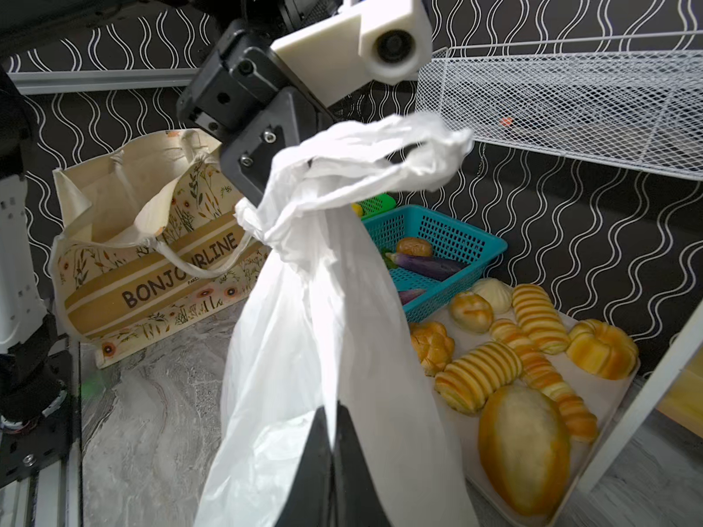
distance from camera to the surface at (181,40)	0.568 meters
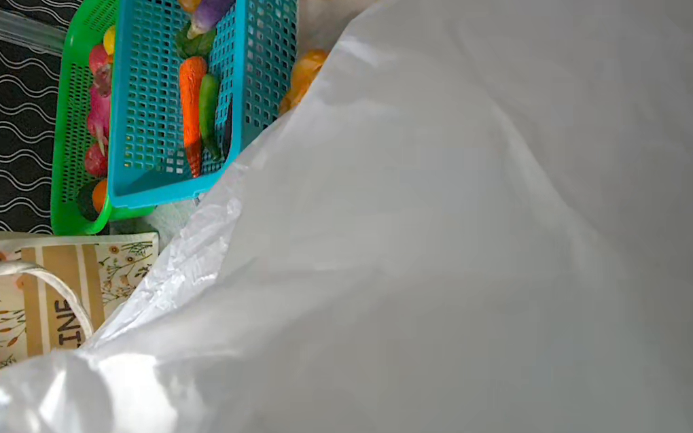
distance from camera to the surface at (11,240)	0.479 meters
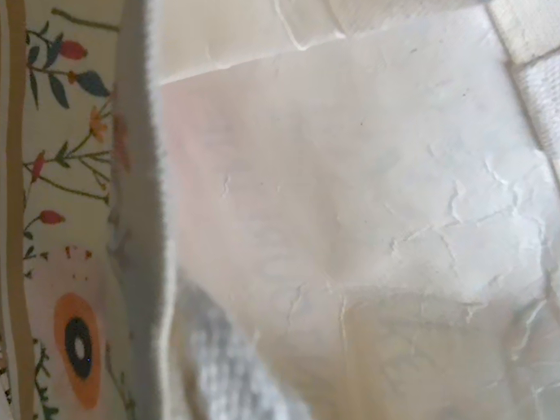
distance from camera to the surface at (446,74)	0.210 meters
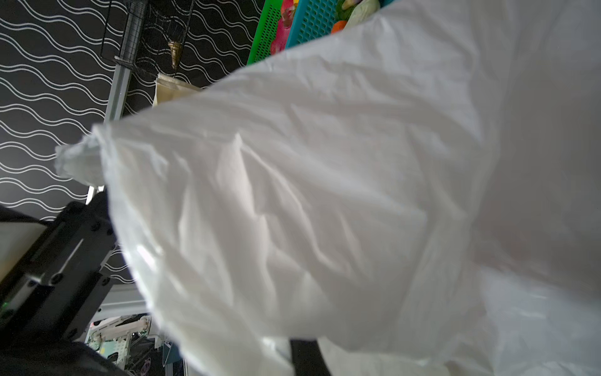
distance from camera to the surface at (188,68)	0.613 meters
